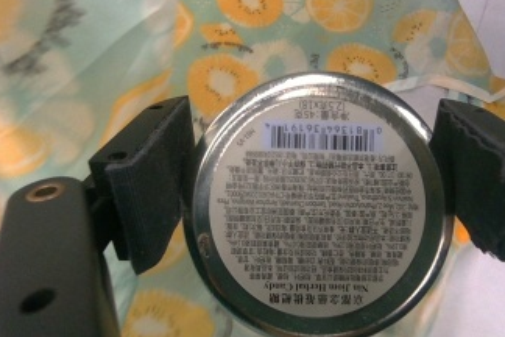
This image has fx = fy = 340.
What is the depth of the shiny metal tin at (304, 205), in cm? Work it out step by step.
Real size ≈ 6.1 cm
Edges: (192, 205), (443, 205)
Size in the image = 443 − 192 = 251 px
Distance from the camera = focal length × real size / size in the image = 340 × 6.1 / 251 = 8.3 cm
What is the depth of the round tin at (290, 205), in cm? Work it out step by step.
Real size ≈ 6.1 cm
Edges: (192, 205), (443, 205)
Size in the image = 443 − 192 = 251 px
Distance from the camera = focal length × real size / size in the image = 340 × 6.1 / 251 = 8.3 cm
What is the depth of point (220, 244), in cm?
7.8
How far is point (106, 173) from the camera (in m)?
0.07
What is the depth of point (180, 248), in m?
0.18
